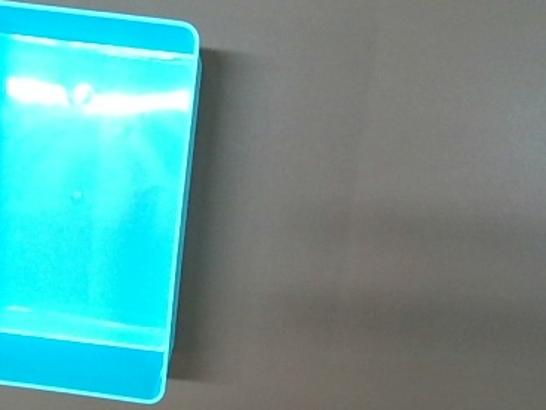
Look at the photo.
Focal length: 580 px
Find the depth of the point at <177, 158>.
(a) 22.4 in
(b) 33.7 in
(a)
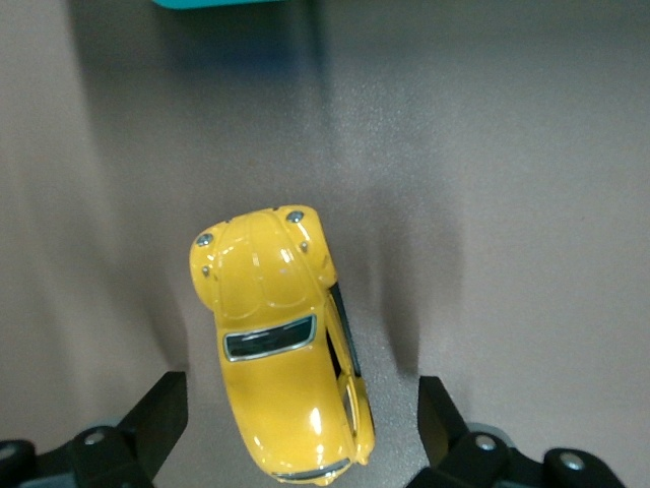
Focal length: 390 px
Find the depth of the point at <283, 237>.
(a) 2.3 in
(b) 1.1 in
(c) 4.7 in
(c)
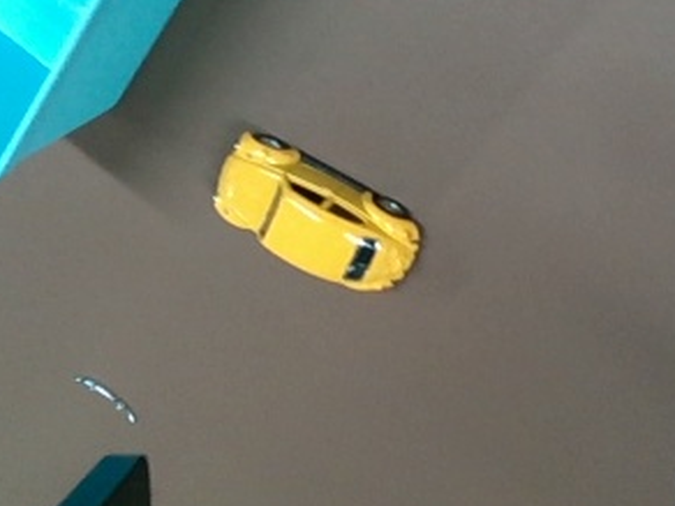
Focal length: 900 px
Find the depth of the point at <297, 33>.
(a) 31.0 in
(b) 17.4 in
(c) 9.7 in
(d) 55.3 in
(b)
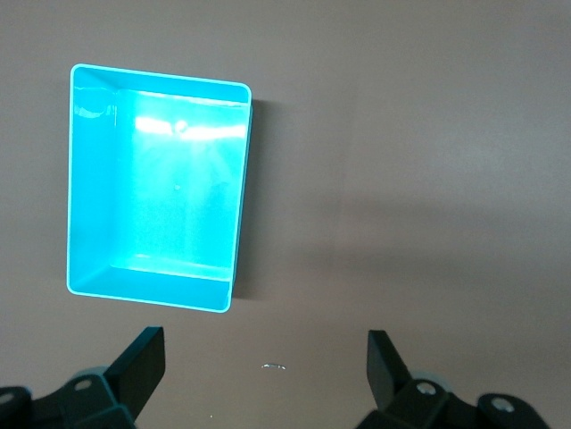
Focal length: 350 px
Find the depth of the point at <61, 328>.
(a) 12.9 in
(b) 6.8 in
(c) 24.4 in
(c)
